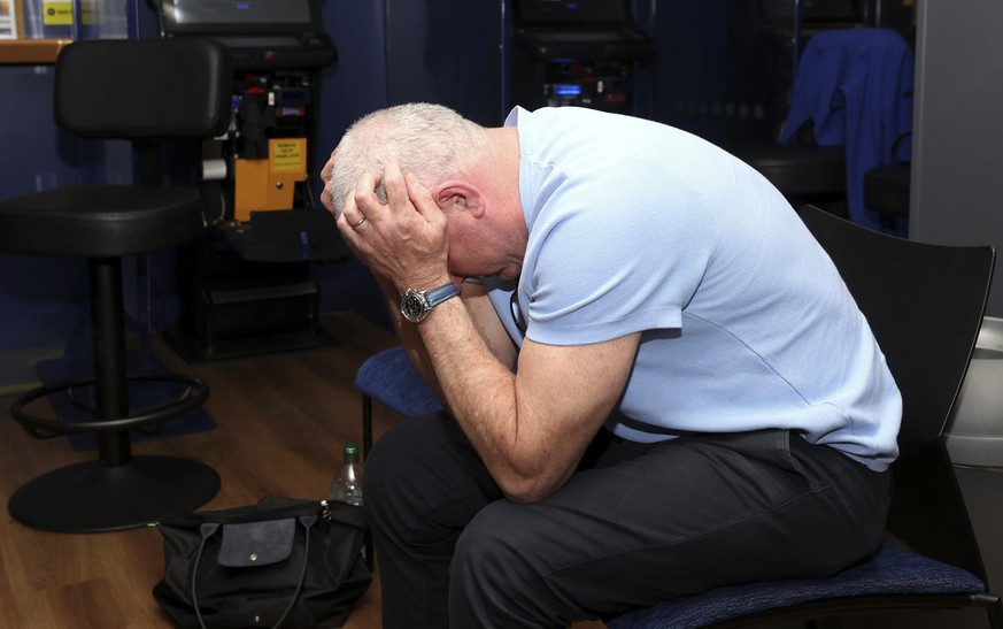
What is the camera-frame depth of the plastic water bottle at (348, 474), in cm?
265.4
